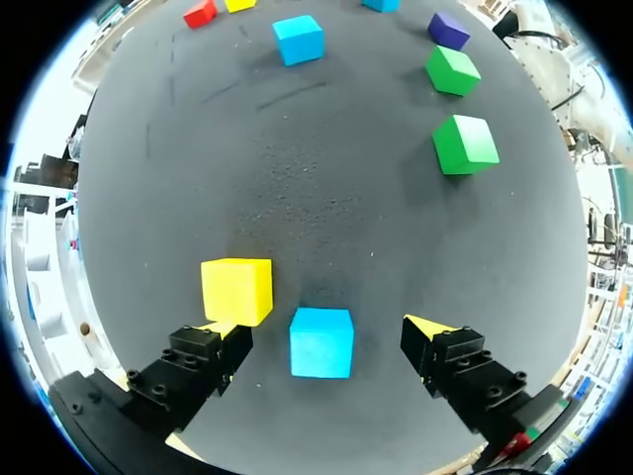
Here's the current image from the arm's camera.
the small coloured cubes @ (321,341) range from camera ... 3.5 inches.
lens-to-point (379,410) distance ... 4.9 inches.
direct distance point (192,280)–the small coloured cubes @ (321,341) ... 3.8 inches.
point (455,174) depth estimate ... 4.6 inches.
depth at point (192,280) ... 4.7 inches.
